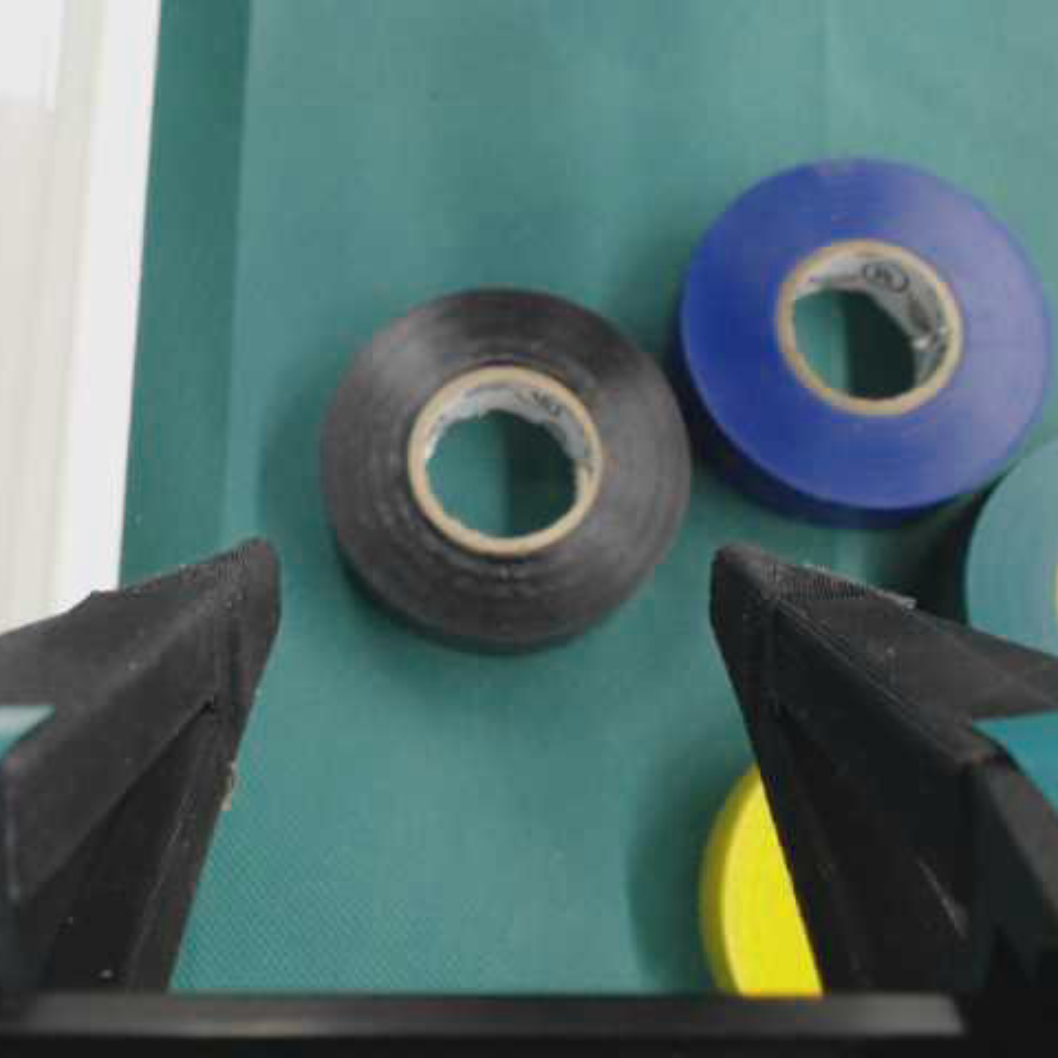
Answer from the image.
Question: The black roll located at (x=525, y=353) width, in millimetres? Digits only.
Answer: 68

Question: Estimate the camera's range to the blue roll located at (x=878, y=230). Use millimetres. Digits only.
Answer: 285

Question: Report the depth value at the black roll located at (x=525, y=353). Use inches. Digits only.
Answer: 10.7

